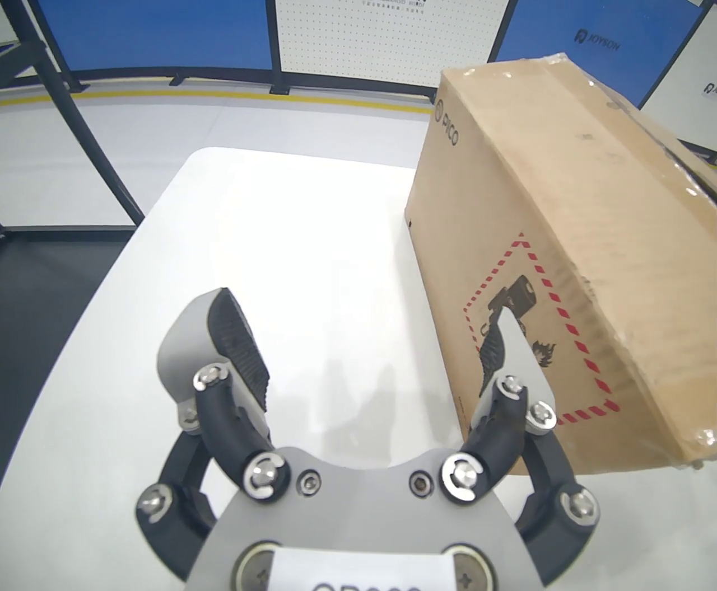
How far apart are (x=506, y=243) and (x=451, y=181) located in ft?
0.298

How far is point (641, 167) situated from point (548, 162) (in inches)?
2.49

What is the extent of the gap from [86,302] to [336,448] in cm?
56.0

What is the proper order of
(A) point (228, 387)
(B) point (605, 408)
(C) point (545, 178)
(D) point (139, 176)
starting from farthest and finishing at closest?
(D) point (139, 176) → (C) point (545, 178) → (B) point (605, 408) → (A) point (228, 387)

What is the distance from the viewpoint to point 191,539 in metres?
0.060

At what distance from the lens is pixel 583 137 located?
165 millimetres

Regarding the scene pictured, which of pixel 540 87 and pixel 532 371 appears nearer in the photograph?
pixel 532 371

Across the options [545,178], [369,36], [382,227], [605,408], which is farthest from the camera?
[369,36]

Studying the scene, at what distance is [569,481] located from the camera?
0.068m

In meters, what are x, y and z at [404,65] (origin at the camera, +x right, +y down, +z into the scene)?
(0.270, -1.611, 1.802)

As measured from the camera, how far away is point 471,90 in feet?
0.652

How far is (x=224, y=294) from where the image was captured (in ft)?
0.330

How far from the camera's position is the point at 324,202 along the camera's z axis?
360mm

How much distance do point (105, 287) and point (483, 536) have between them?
356 mm

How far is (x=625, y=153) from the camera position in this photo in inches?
6.16

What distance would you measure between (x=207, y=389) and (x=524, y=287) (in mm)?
153

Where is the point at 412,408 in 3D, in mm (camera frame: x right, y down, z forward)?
(41, 99, 231)

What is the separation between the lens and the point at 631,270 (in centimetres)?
11.1

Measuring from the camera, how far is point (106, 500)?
16.9 centimetres

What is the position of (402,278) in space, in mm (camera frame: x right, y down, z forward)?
(42, -19, 306)

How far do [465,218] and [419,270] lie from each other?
0.379 ft

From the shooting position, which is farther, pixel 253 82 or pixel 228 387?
pixel 253 82

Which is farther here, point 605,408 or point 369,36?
point 369,36
